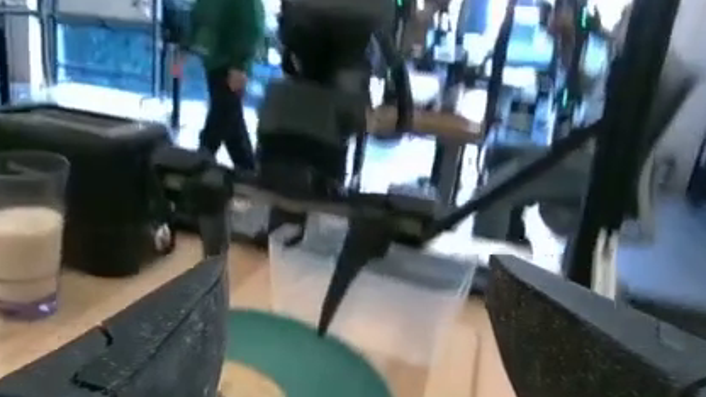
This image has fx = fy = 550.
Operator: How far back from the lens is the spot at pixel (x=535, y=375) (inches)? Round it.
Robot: Close to 4 in.
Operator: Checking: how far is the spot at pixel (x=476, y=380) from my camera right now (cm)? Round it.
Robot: Looks like 53 cm.
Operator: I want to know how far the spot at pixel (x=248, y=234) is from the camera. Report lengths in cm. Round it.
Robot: Depth: 74 cm.
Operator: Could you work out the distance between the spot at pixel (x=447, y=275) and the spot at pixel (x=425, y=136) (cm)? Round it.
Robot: Estimated: 143 cm.
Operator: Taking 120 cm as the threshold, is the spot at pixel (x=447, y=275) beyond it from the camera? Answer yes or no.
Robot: No.
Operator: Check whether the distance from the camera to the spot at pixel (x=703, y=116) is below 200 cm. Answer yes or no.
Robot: No.
